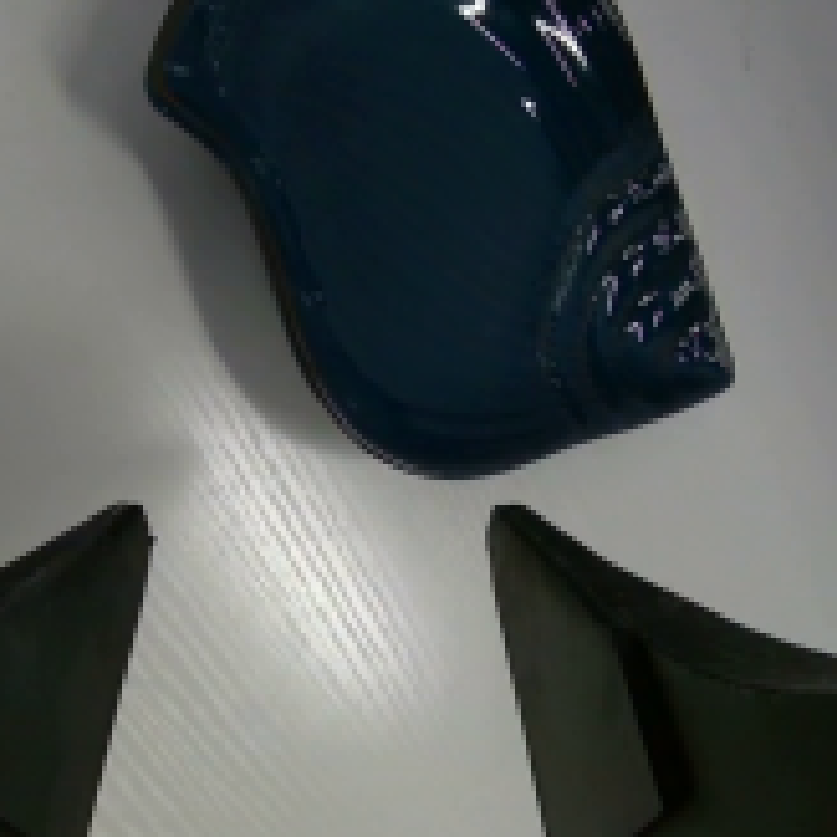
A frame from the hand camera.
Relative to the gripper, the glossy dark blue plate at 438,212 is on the right.
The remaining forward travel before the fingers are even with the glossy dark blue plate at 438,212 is 10.3 cm.
